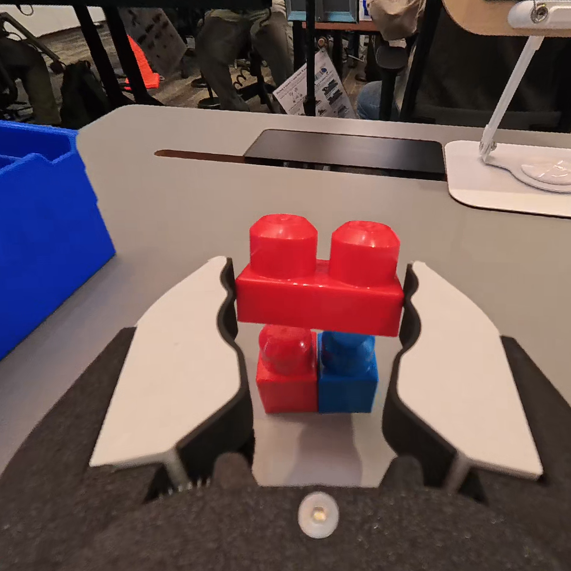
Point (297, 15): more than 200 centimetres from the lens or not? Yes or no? no
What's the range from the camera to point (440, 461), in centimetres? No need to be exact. 6
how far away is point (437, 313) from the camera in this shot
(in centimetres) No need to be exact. 9
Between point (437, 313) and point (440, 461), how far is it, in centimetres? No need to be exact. 4
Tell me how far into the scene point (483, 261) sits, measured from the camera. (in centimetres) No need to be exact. 27
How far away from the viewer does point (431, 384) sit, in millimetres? 72
